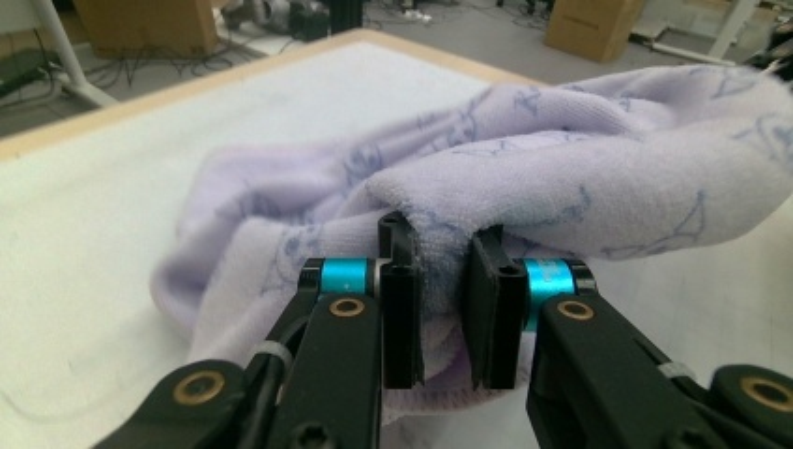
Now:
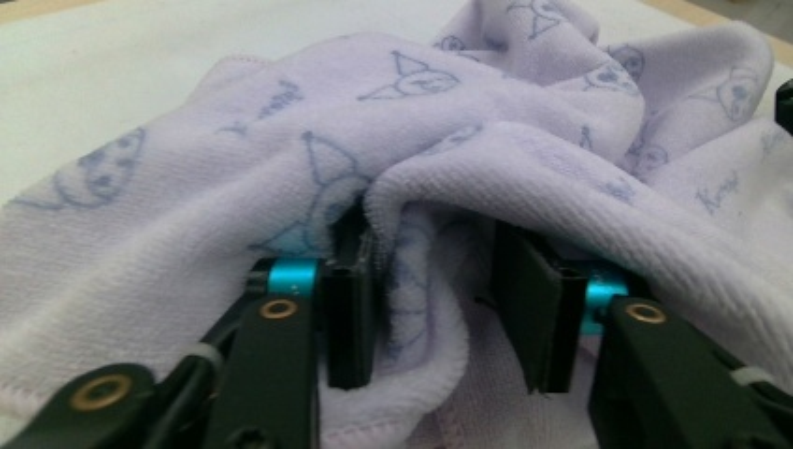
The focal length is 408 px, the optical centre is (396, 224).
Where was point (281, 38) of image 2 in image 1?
[241, 138]
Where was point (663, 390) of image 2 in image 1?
on the gripper
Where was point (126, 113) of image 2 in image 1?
[141, 199]
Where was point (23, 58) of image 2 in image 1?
[56, 173]
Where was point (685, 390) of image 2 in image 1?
on the gripper
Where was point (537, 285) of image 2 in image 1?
on the gripper
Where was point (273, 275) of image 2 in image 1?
moved
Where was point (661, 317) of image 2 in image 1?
on the gripper
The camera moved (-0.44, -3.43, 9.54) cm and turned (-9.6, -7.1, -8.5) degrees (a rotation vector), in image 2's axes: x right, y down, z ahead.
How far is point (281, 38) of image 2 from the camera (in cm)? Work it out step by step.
Match in image 1: (241, 138)
Lens distortion: small
Corrected for the turn = (241, 138) rotated by (9.6, 7.1, 8.5) degrees = (309, 49)
Shift in x = 309 - 281 = 28 px
Pixels from centre = 309 - 396 = -87 px
Depth = (focal length * move right - pixels from centre * move ahead) / shift = (408 * (-0.44) - (-87) * 9.54) / 28 = (-179.52 - (-829.98)) / 28 = 650.46 / 28 = 23.2 cm
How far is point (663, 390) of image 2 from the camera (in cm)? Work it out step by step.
Match in image 1: it moves with the camera, so can't triangulate
Estimated depth: about 5.4 cm
